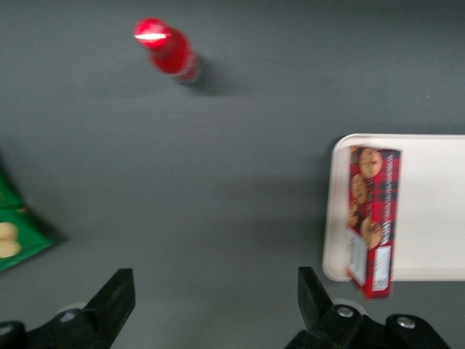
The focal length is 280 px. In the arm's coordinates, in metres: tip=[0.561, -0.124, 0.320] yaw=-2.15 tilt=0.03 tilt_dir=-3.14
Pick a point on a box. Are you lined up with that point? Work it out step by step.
Box: at (375, 166)
Going straight down, the gripper lands at: (223, 174)
Offset right in the picture: about 0.203 m
Offset up in the picture: about 0.024 m
Picture right, in the arm's axes = (cos(yaw), sin(yaw)) = (cos(-2.15), sin(-2.15)) = (-0.547, -0.837)
Picture up, in the arm's axes = (-sin(yaw), cos(yaw)) = (0.837, -0.547)
Move = offset right * picture right + offset up * picture up = 0.203 * (-0.547, -0.837) + 0.024 * (0.837, -0.547) = (-0.091, -0.183) m
New position = tip + move = (0.561, -0.124) + (-0.091, -0.183) = (0.470, -0.307) m
Distance to move = sqrt((-0.091)^2 + (-0.183)^2) = 0.204 m
Lined up (within 0.02 m)? 0.204 >= 0.02, so no
